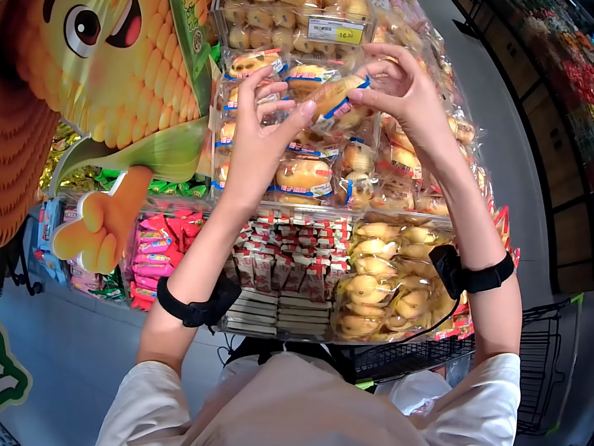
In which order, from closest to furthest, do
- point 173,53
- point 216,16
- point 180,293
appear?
point 173,53
point 180,293
point 216,16

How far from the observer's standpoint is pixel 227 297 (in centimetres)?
30.9

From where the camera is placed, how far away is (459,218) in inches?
8.65

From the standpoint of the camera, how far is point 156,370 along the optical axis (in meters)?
0.215

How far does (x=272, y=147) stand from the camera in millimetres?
218

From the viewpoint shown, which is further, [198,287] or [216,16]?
[216,16]

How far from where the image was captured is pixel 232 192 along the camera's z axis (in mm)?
228

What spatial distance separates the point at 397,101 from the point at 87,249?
0.264 m

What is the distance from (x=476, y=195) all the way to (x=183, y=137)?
306mm

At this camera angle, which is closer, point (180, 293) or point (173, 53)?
point (173, 53)

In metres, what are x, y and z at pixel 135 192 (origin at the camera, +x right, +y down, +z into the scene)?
(-0.130, -0.025, 0.181)

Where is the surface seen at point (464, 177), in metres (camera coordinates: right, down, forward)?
(0.150, -0.039, 0.194)

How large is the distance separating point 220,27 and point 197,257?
337 mm

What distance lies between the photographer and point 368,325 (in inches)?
18.26

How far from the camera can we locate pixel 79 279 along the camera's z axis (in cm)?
50.0

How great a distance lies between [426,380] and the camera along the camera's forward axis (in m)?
0.598

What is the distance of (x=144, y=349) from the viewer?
236mm

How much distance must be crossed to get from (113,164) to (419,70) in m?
0.266

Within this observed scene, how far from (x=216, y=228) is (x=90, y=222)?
12.0 centimetres

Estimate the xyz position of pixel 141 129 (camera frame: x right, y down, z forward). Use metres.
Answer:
(-0.125, -0.077, 0.175)

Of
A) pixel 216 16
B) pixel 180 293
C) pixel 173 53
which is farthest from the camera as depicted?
pixel 216 16

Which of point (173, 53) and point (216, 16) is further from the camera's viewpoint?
point (216, 16)

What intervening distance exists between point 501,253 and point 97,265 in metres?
0.347
